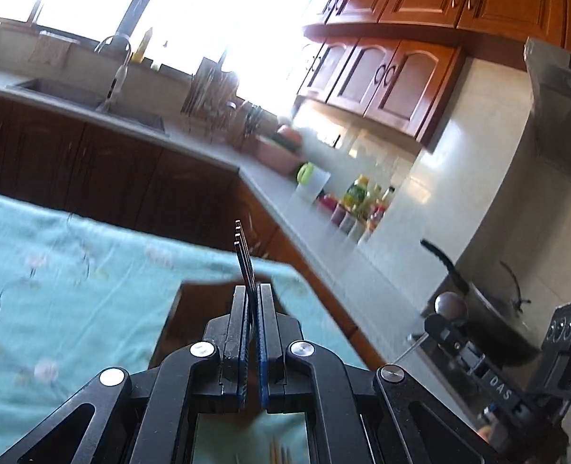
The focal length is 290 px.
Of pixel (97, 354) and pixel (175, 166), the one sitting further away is pixel (175, 166).
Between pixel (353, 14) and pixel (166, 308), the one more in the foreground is pixel (166, 308).
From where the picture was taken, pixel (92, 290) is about 356 millimetres away.
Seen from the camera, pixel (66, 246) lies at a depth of 386 millimetres.
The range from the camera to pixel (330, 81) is 1336 millimetres.
